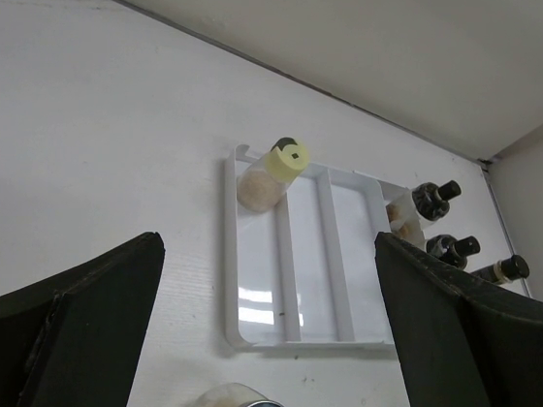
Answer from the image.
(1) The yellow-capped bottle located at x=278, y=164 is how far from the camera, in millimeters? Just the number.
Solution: 445
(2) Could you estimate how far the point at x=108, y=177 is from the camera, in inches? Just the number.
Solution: 17.5
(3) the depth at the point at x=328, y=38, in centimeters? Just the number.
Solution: 65.6
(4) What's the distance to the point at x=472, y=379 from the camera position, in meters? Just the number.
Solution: 0.073
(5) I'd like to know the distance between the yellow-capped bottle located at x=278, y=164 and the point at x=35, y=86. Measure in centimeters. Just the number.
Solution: 30.2
